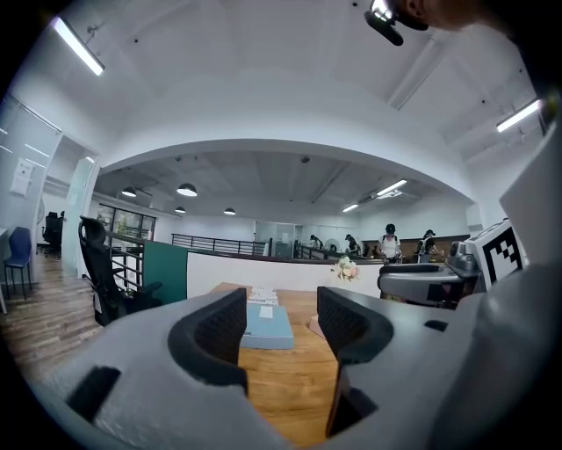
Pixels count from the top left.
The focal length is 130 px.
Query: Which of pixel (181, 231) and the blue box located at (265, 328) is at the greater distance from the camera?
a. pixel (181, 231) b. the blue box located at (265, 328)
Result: a
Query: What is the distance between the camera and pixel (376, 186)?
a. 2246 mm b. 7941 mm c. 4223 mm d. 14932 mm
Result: c
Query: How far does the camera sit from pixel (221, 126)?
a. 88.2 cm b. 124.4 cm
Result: b
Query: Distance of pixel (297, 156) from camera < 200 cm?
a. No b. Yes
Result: a
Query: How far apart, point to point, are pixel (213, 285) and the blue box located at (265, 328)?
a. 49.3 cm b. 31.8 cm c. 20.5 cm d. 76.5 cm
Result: d
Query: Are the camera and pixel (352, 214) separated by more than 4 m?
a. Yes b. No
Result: a
